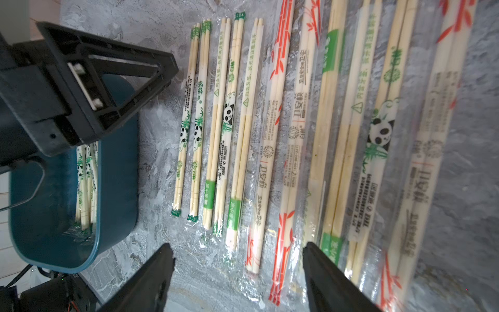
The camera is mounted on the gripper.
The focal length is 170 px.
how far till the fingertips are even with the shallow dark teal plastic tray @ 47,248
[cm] about 9.4 cm
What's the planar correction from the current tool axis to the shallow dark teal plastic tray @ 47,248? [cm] left by 26.4 cm, then down by 12.7 cm
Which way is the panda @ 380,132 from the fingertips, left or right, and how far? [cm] right by 8.8 cm
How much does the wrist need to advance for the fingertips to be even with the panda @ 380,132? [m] about 0.042 m
